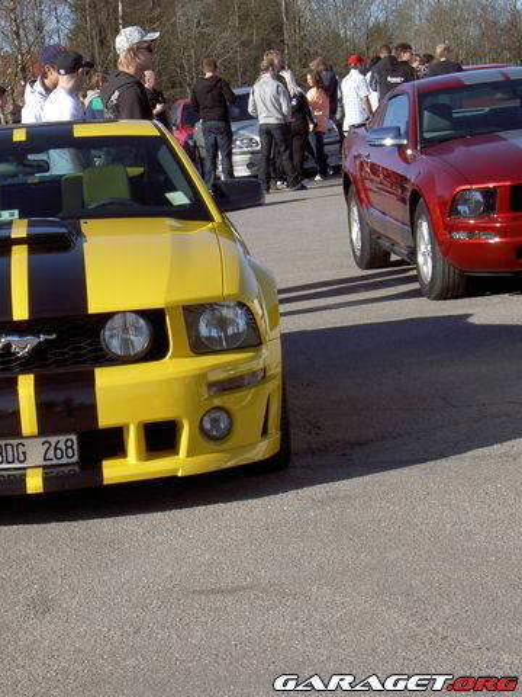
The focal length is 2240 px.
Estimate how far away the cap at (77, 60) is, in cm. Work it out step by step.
Edges: (56, 64), (93, 64)
Real size ≈ 24.2 cm
Apparent size = 93 − 56 = 37 px
Distance from the camera = focal length × real size / apparent size = 2240 × 24.2 / 37 = 1465.1 cm
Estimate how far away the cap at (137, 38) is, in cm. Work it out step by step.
Edges: (115, 50), (159, 32)
Real size ≈ 28.7 cm
Apparent size = √((159 − 115)² + (50 − 32)²) = 48 px
Distance from the camera = focal length × real size / apparent size = 2240 × 28.7 / 48 = 1339.3 cm
